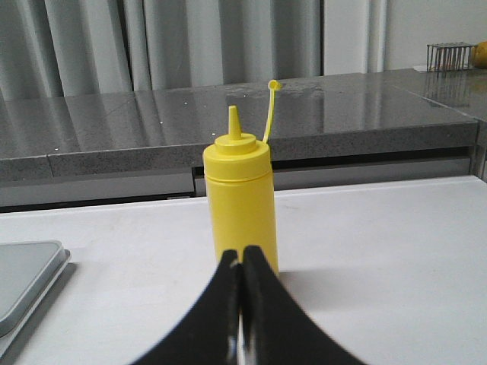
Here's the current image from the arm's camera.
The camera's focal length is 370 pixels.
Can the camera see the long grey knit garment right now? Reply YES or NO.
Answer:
NO
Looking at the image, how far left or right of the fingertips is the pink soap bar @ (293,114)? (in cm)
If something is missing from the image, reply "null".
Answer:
null
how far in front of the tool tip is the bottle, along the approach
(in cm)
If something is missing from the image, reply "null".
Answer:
19.5
